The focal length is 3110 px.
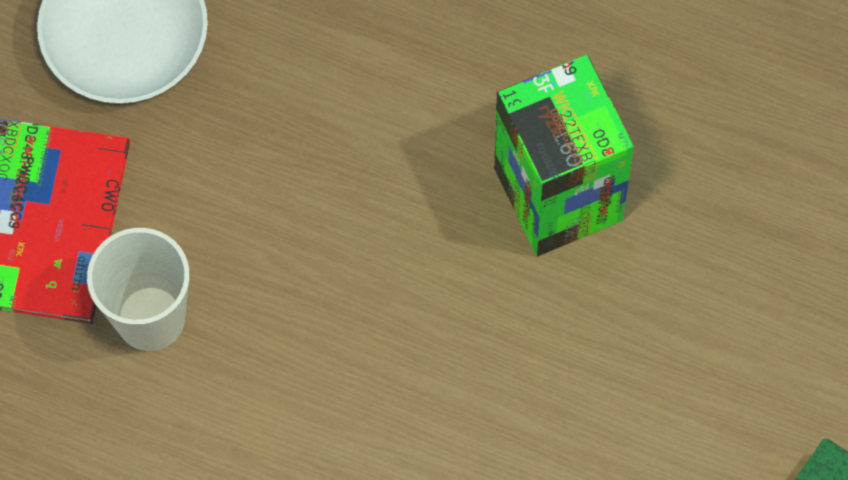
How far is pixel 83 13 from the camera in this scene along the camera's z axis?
214.1 centimetres

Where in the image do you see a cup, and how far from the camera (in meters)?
(141, 286), 2.072 meters

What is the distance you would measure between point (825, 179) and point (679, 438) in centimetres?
20.9

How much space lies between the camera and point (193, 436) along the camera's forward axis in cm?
204.5

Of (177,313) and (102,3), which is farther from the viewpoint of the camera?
(102,3)

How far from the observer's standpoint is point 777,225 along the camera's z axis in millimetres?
2091

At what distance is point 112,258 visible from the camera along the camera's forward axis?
201.8cm

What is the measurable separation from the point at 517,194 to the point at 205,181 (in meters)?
0.21

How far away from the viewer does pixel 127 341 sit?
2055mm

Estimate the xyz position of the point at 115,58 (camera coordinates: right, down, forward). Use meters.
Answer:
(-0.211, -0.124, 2.133)

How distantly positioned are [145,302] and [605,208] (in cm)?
31.2

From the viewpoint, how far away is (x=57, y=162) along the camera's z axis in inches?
82.73

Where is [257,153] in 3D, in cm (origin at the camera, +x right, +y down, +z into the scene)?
(-11.3, -5.9, 211.3)

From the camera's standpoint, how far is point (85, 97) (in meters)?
2.13

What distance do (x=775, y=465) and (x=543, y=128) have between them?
275 mm

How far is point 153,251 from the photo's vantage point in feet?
6.64
